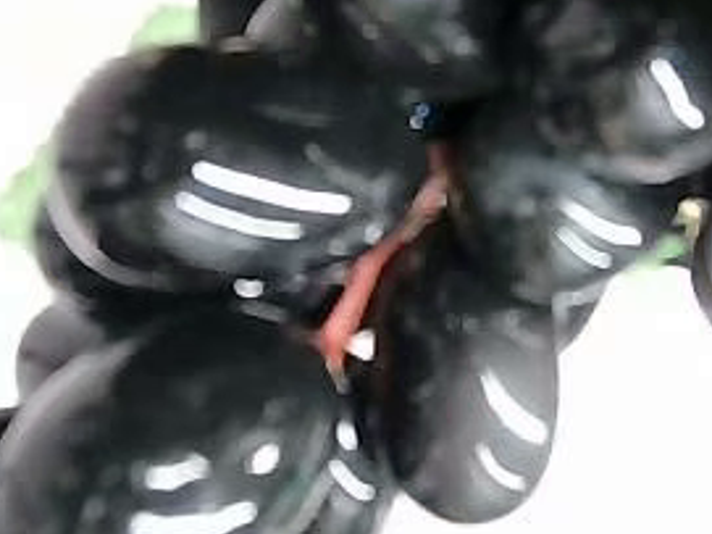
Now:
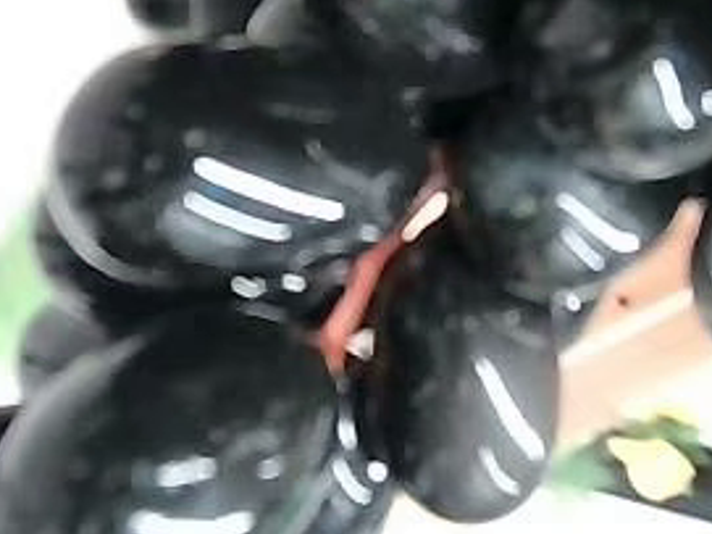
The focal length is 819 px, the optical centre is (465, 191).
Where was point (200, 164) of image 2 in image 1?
moved
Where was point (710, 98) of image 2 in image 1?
moved
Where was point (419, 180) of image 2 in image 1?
on the gripper
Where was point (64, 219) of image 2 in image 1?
on the gripper
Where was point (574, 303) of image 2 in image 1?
on the gripper
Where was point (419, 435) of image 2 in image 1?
on the gripper
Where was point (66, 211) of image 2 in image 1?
on the gripper
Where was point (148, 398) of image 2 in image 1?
on the gripper
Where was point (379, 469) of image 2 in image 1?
on the gripper
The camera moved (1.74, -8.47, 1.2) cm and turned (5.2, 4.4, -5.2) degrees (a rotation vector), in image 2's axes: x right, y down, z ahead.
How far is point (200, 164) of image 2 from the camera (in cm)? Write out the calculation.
Match in image 1: it moved, so can't triangulate
Estimated depth ≈ 7.1 cm
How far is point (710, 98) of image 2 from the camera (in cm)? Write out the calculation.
Match in image 1: it moved, so can't triangulate
Estimated depth ≈ 7.3 cm
